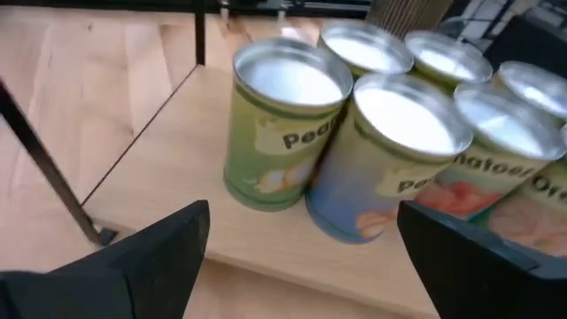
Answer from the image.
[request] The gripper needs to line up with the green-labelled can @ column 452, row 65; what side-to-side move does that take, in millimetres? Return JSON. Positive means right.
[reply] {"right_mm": 118}
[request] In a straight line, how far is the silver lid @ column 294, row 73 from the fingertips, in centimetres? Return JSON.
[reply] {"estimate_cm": 8.6}
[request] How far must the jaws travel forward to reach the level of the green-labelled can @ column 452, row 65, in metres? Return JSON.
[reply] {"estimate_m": 0.130}
